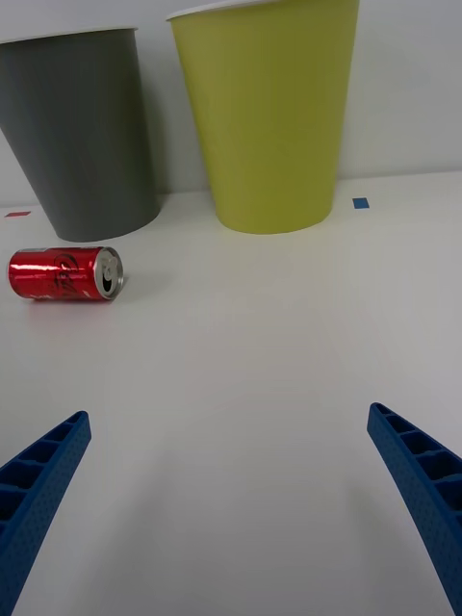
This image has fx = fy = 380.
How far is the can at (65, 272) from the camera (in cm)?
38.0
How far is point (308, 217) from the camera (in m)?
0.459
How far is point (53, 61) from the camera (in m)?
0.377
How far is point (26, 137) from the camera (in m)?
0.430
